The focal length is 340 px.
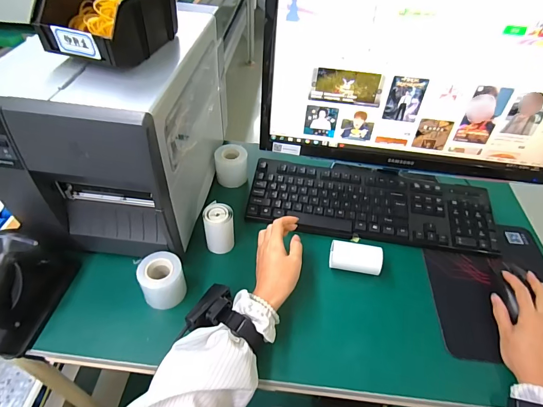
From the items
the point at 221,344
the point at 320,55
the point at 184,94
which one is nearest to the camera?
the point at 221,344

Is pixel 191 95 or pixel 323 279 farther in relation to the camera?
pixel 323 279

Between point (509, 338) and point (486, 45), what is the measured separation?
404mm

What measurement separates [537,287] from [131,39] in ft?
2.101

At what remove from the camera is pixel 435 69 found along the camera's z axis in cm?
50.2

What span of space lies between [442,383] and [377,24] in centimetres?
49.4

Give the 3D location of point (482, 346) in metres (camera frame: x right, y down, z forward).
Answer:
(0.295, 0.200, 0.474)

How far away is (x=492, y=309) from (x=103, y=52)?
624 mm

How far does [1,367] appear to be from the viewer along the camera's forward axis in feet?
2.363

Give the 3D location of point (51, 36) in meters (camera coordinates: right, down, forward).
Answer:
(-0.254, -0.193, 0.391)

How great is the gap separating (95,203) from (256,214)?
0.839 ft

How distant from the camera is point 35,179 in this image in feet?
1.410

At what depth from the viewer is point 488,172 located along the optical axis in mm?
606

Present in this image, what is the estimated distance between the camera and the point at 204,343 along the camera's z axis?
1.376 ft

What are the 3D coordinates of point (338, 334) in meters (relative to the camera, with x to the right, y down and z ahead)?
(0.096, 0.188, 0.486)

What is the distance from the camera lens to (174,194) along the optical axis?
0.479m

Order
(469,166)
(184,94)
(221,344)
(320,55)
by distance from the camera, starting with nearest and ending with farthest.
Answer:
(221,344) → (184,94) → (320,55) → (469,166)

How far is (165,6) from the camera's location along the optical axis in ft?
1.498

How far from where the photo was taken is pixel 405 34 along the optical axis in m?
0.481

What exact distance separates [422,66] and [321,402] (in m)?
0.826

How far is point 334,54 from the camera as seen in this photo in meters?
0.509

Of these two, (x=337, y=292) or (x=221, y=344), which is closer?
(x=221, y=344)

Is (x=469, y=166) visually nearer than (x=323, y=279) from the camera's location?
No
